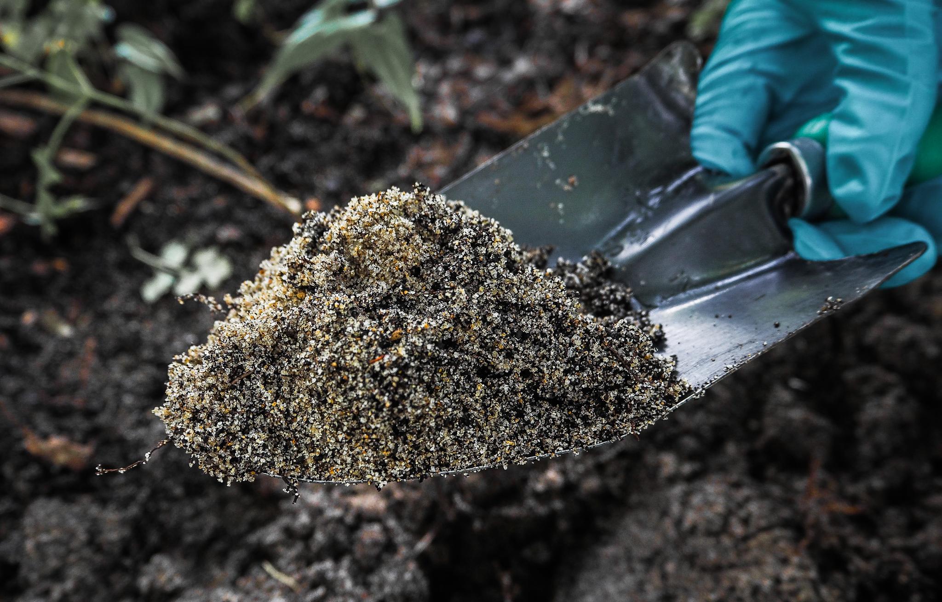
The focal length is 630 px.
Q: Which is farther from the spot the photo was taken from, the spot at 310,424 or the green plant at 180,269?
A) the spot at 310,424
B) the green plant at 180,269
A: B) the green plant at 180,269
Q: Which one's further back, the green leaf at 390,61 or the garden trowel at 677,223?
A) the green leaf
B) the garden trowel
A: A) the green leaf
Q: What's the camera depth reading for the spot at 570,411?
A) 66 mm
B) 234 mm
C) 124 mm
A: C) 124 mm
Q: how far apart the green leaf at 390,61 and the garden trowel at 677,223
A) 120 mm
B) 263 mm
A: A) 120 mm
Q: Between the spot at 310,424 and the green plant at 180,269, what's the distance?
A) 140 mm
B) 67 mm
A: A) 140 mm
